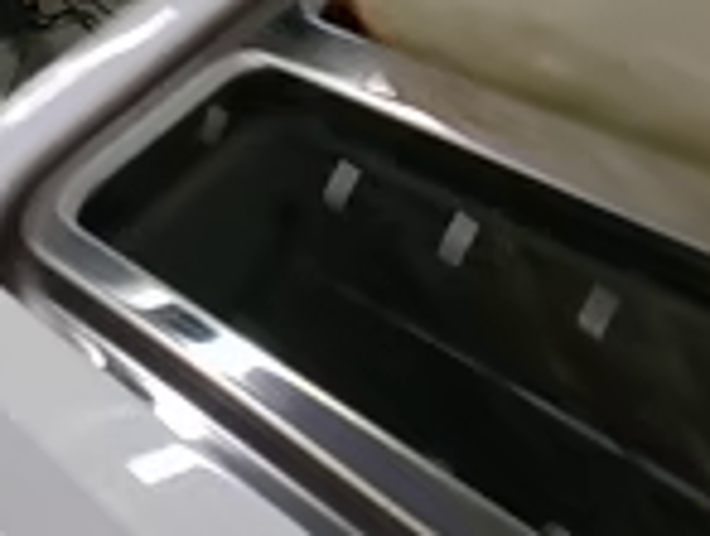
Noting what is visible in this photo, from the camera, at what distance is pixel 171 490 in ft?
0.544

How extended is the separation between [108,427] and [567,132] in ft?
0.226

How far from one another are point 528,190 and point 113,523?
2.59 inches

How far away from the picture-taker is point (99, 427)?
0.581 feet

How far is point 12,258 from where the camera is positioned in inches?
8.21

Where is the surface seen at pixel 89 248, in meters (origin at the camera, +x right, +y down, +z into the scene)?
(-0.036, -0.003, 0.202)

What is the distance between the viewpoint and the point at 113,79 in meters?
0.225

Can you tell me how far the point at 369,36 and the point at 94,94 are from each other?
1.68 inches

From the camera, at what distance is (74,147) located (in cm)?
21.9

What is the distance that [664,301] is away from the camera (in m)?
0.172

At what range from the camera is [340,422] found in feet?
0.535

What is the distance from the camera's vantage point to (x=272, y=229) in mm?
221

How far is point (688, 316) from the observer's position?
0.169 meters

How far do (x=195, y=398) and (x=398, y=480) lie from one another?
3.3 centimetres

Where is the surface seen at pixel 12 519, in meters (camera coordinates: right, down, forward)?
(-0.043, 0.031, 0.187)

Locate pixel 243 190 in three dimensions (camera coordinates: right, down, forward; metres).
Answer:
(-0.017, -0.012, 0.220)

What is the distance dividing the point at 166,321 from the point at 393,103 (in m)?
0.047

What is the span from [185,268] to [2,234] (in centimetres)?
2.6
